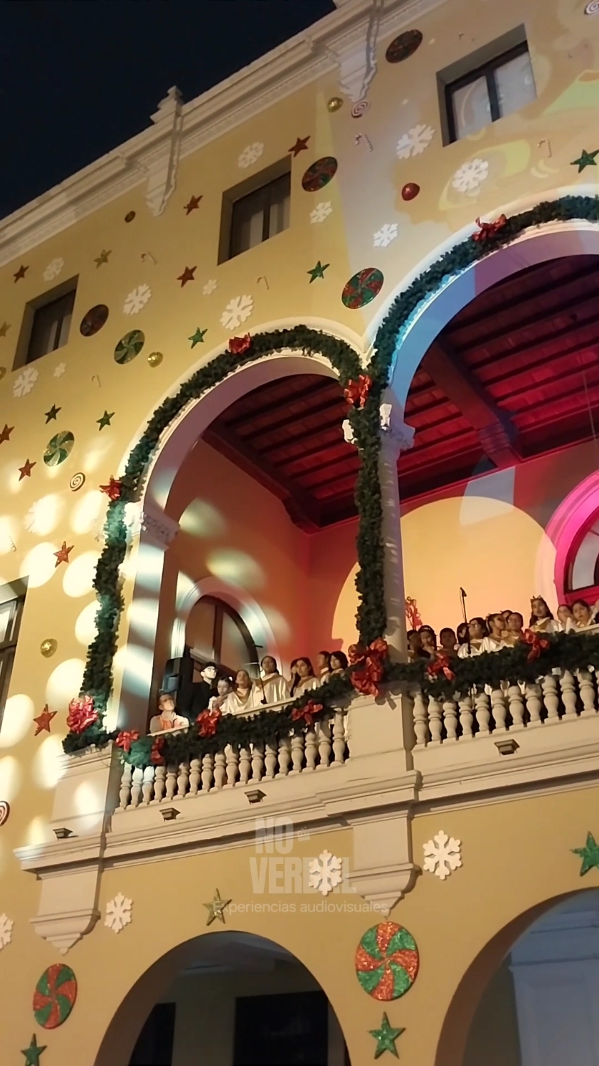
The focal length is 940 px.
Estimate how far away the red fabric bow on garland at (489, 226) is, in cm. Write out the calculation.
Endpoints: (472, 239), (505, 214)
Actual size ≈ 32.7 cm
Size in the image = √((505 - 472)² + (239 - 214)²) = 41 px
Distance = focal length × actual size / size in the image = 940 × 32.7 / 41 = 749.7 cm
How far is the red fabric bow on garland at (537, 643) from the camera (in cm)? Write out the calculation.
Endpoints: (529, 629), (529, 661)
Actual size ≈ 20.3 cm
Size in the image = 661 - 629 = 32 px
Distance = focal length × actual size / size in the image = 940 × 20.3 / 32 = 596.3 cm
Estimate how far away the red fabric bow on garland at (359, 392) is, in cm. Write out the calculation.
Endpoints: (365, 374), (354, 406)
Actual size ≈ 27.8 cm
Size in the image = √((365 - 354)² + (406 - 374)²) = 34 px
Distance = focal length × actual size / size in the image = 940 × 27.8 / 34 = 768.6 cm
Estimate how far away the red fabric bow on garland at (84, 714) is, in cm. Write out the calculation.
Endpoints: (81, 696), (81, 733)
Actual size ≈ 30.9 cm
Size in the image = 733 - 696 = 37 px
Distance = focal length × actual size / size in the image = 940 × 30.9 / 37 = 785.0 cm
